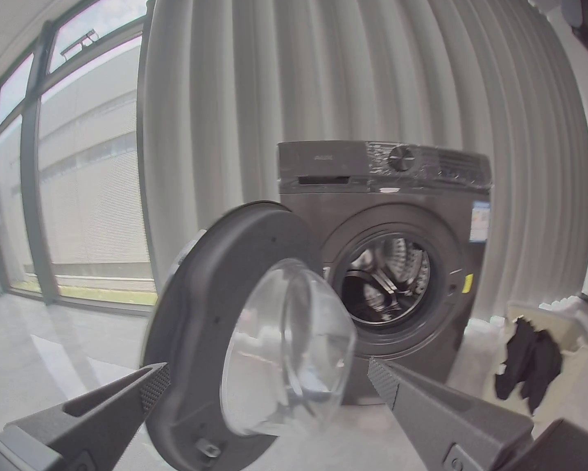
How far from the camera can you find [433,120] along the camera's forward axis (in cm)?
87.1

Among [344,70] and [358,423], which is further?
[344,70]

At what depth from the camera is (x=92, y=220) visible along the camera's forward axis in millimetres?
1134

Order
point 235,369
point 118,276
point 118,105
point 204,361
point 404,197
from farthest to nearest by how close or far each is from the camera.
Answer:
point 118,276, point 118,105, point 404,197, point 235,369, point 204,361

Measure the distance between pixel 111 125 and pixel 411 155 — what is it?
5.458ft

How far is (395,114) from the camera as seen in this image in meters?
0.886

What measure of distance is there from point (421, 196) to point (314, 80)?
0.720 m

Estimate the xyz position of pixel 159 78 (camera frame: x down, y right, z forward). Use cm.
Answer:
(-76.2, -59.4, 75.8)

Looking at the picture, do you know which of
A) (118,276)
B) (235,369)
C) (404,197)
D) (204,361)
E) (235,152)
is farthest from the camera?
(118,276)

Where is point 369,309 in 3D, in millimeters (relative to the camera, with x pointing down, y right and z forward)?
(244, 261, 680)

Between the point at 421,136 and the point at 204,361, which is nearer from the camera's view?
the point at 204,361

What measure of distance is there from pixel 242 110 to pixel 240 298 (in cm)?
86.0

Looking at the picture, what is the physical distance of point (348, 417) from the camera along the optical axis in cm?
56.5

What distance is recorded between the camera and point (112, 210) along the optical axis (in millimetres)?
1111

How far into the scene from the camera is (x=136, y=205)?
3.537 ft

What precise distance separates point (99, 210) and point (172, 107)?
957 mm

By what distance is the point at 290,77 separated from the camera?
823mm

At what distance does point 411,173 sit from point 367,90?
632 millimetres

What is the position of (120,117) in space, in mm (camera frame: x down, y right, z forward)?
(-798, -1070, 1009)

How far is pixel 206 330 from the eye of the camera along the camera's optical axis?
6.56 inches

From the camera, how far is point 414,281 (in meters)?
0.839

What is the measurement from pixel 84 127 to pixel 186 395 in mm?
1947

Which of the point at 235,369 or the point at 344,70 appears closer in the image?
the point at 235,369
